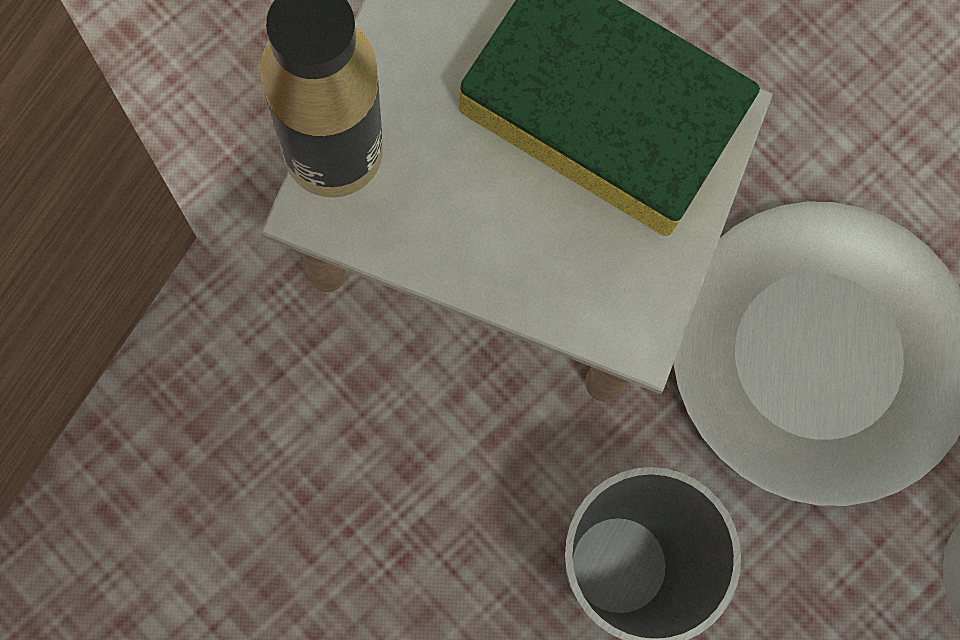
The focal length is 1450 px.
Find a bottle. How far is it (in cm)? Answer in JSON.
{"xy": [322, 95], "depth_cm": 51.5}
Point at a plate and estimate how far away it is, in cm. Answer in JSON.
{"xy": [824, 354], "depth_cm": 71.4}
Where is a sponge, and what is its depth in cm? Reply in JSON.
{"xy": [608, 102], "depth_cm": 60.2}
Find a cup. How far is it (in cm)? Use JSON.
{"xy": [652, 555], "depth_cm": 69.0}
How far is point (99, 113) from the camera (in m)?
0.517
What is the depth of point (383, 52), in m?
0.635
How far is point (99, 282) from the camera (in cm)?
61.9
